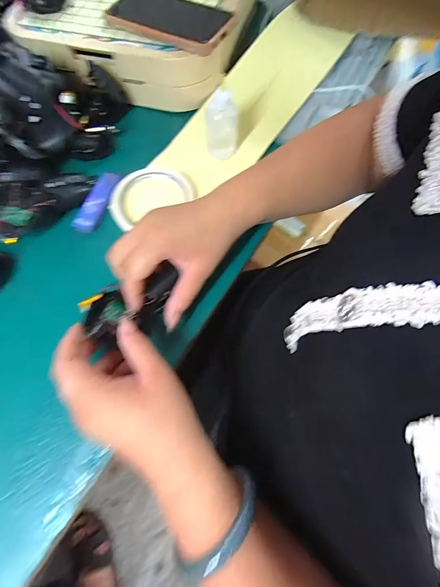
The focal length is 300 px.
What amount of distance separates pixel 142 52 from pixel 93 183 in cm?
16.8

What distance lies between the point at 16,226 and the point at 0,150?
91mm

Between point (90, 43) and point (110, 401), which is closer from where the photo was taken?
point (110, 401)

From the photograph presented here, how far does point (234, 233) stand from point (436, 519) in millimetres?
213

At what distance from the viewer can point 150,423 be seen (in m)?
0.223

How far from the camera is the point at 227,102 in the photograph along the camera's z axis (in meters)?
0.300

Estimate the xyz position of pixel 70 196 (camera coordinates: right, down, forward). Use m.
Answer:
(-0.176, -0.116, 0.329)

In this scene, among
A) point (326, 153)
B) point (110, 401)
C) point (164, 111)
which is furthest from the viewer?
point (164, 111)

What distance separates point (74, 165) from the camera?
13.71 inches

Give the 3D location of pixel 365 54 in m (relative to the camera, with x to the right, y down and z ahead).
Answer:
(0.216, -0.361, 0.422)

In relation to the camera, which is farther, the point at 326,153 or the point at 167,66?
the point at 167,66

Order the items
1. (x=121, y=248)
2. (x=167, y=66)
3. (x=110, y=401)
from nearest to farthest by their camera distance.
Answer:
(x=110, y=401) < (x=121, y=248) < (x=167, y=66)

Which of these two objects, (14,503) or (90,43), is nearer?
(14,503)

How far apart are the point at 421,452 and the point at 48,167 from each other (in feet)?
1.320

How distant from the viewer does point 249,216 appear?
280mm

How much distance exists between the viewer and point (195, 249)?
0.262 m

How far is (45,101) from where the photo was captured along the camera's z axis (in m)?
0.309

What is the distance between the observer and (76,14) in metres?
0.347

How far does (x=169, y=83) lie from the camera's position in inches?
13.82

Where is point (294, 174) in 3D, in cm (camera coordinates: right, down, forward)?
(7.1, -11.9, 28.8)

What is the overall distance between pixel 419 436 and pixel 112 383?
0.190 m

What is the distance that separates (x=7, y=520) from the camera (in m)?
0.267

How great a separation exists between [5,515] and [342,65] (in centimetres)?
65.1
